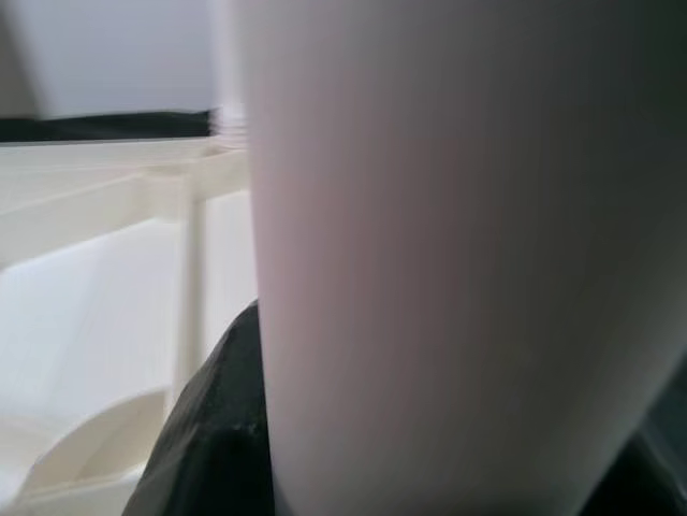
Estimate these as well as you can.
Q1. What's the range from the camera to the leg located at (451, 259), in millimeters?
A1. approximately 52mm

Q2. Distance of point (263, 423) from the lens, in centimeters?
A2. approximately 6.0cm

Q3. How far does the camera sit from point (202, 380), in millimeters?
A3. approximately 65mm

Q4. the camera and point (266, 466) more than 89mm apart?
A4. no

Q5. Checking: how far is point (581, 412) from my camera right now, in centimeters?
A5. approximately 6.2cm

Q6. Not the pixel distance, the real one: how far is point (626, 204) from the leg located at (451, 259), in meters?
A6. approximately 0.020m

